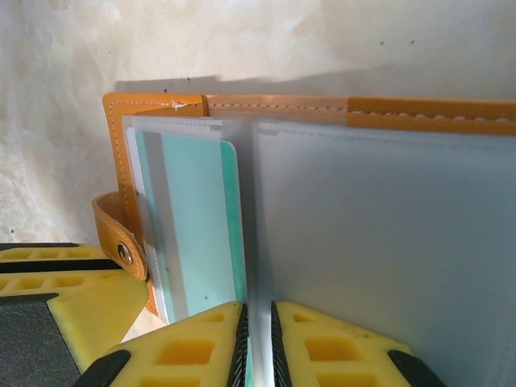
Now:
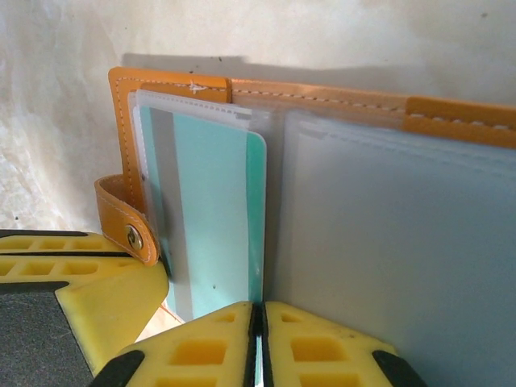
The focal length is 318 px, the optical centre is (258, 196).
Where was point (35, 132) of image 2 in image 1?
[29, 148]
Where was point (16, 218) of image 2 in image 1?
[12, 231]
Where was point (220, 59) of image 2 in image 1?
[189, 79]
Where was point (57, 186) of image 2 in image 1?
[51, 198]
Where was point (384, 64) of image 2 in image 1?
[315, 80]
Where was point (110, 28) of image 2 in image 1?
[96, 52]
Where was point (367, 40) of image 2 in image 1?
[301, 62]
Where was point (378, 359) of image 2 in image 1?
on the gripper
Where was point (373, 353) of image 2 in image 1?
on the gripper
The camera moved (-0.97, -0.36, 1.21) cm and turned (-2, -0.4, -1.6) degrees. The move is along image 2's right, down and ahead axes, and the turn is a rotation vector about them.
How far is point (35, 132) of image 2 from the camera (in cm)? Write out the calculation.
Same point in image 1: (29, 148)
Lens distortion: small
With the camera's turn undone = (29, 148) rotated by (2, 0.4, 1.6) degrees = (33, 130)
Parallax in x = 33 - 35 = -2 px, too small to triangulate
Estimated depth ~ 19.6 cm
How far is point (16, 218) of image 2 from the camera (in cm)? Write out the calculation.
Same point in image 1: (12, 231)
Lens distortion: small
With the camera's turn undone = (12, 231) rotated by (2, 0.4, 1.6) degrees = (16, 213)
Parallax in y = 213 - 218 = -5 px, too small to triangulate
Estimated depth ~ 29.3 cm
